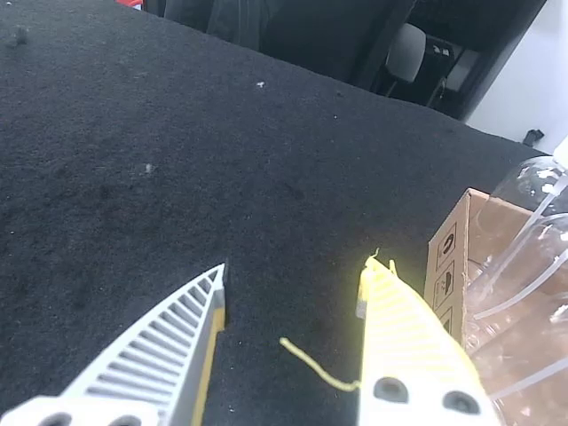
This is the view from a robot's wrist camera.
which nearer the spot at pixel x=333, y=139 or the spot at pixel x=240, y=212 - the spot at pixel x=240, y=212
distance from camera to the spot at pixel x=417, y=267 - 276 millimeters
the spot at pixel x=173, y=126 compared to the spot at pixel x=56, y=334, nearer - the spot at pixel x=56, y=334
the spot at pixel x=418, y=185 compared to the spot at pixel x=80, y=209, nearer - the spot at pixel x=80, y=209
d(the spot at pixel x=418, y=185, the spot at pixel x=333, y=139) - 84 millimeters
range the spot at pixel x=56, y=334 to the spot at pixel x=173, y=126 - 189 millimeters
